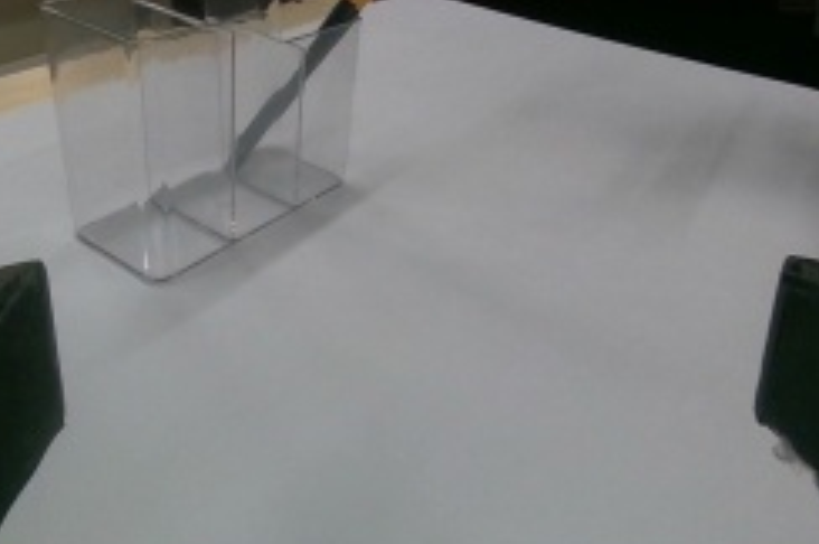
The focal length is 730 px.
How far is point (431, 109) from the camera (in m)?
0.47
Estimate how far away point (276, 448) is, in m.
0.23
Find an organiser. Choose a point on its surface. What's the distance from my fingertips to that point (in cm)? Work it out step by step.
Where the fingertips would meet: pixel (398, 286), depth: about 11.4 cm
Organiser: pixel (199, 62), depth: about 26.1 cm
Ahead = object depth - fingertip depth = 26.1 - 11.4 = 14.7 cm
Right of the fingertips: about -5.9 cm
Down from the fingertips: about -7.1 cm
Distance = sqrt(ahead^2 + right^2 + down^2) = sqrt(14.7^2 + (-5.9)^2 + (-7.1)^2) = 17.4 cm
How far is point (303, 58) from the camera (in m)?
0.31
